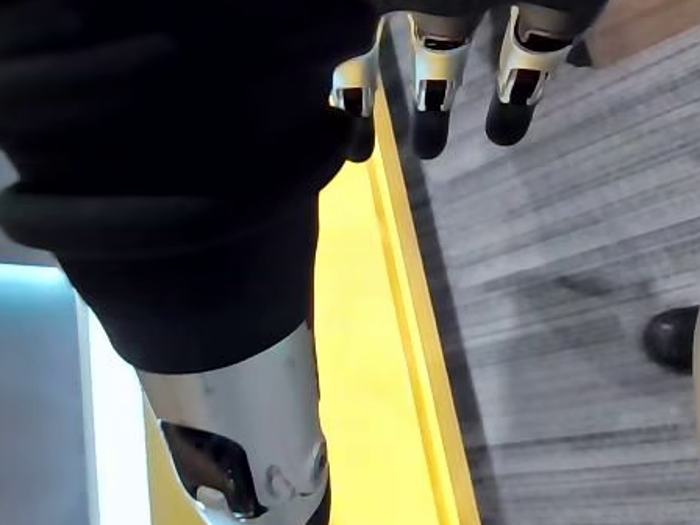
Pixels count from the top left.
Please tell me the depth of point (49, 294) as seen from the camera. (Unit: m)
~0.971 metres
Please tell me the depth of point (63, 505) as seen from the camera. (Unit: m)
~0.885 metres
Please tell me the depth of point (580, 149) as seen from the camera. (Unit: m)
~0.590 metres
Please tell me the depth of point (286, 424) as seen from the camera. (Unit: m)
~0.079 metres
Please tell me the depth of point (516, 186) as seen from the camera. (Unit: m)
~0.630 metres
